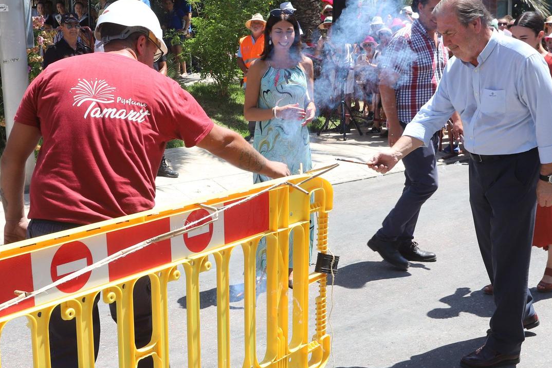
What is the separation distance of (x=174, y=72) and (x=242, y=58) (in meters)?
5.18

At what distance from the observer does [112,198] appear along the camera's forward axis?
9.38ft

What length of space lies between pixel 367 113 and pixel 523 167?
929 cm

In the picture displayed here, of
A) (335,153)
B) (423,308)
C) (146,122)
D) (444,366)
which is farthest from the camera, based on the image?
(335,153)

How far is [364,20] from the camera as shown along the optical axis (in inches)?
423

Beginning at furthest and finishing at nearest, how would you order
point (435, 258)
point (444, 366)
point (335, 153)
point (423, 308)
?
point (335, 153) > point (435, 258) > point (423, 308) > point (444, 366)

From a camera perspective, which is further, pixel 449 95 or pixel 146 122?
pixel 449 95

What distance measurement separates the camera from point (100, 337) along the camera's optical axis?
4.44m

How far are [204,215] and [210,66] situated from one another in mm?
11560

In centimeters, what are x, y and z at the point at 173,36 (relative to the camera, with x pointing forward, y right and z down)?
(1608, -221, -319)

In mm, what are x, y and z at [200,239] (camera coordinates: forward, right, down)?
(2851, -285, 208)

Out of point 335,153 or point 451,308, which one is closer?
point 451,308

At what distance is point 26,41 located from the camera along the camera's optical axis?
8064mm

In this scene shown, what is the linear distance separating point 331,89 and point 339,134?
123 inches

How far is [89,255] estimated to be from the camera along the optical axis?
8.16 ft

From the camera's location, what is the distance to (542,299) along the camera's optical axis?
17.3ft

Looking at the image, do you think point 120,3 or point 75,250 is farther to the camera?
point 120,3

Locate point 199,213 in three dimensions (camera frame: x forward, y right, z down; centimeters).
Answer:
(287, -29, 11)

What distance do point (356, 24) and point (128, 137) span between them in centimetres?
801

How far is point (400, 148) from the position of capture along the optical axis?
4222 millimetres

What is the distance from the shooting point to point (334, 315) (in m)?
4.97

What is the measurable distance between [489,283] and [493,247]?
152cm

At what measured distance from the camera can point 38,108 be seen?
2.89m
